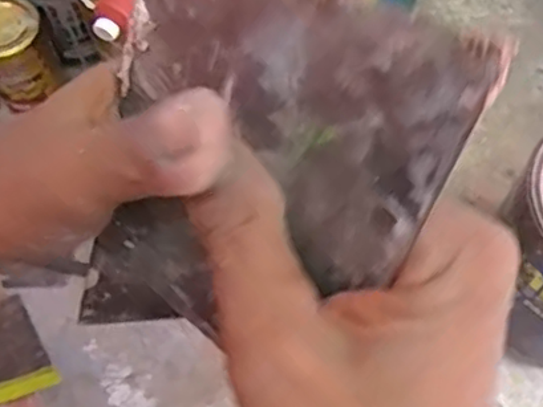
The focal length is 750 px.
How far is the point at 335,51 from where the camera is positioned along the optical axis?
17.9 cm

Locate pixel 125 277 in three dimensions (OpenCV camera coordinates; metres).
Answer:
(-0.053, 0.027, 0.282)

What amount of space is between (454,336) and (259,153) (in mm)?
72

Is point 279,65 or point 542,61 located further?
point 542,61

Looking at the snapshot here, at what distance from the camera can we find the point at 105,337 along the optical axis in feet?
2.395

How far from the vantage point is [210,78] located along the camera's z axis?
0.206 m

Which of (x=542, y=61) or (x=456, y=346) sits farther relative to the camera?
(x=542, y=61)

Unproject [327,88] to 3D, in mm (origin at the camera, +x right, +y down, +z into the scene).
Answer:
(14, -29, 185)

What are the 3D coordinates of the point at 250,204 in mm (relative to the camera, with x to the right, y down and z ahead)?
(-5, 0, 202)

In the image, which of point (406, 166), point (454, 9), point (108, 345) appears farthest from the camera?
point (454, 9)

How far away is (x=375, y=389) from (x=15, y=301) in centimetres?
60.3

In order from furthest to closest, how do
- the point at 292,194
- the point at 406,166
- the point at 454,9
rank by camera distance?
1. the point at 454,9
2. the point at 292,194
3. the point at 406,166

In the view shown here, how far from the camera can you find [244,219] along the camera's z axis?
20.0 cm

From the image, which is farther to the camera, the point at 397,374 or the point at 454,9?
the point at 454,9

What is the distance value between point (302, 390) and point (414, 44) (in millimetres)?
89

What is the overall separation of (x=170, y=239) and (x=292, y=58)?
3.32 inches

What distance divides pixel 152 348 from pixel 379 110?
588 mm

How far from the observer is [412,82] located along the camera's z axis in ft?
0.559

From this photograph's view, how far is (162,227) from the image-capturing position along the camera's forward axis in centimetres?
24.5

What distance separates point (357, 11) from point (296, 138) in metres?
0.040

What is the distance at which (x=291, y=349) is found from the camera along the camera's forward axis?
191mm

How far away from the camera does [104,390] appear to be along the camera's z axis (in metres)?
0.710

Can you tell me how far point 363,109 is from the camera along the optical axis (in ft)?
0.598
